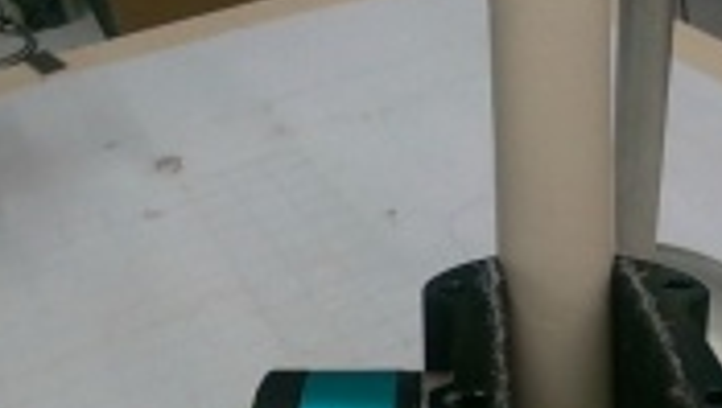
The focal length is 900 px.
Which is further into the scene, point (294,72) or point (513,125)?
Point (294,72)

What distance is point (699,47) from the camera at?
About 61.7 cm

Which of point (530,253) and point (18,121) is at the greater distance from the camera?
Point (18,121)

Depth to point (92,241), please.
About 50.8 cm

